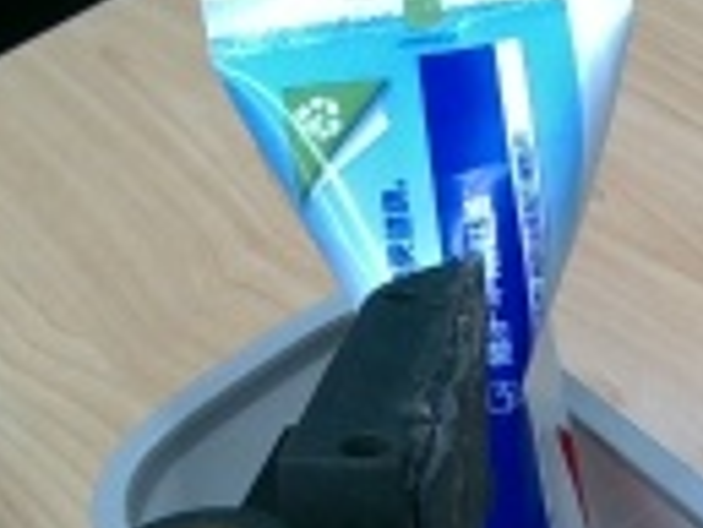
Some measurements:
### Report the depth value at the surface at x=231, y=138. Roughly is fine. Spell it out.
Forty-six centimetres

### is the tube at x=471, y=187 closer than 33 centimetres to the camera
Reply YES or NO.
YES

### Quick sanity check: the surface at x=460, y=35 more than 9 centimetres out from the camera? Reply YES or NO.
YES

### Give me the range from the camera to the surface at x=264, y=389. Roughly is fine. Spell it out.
Twenty-two centimetres

